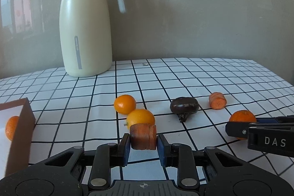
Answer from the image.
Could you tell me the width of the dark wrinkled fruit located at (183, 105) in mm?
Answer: 37
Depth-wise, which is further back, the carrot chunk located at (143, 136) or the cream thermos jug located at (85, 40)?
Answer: cream thermos jug
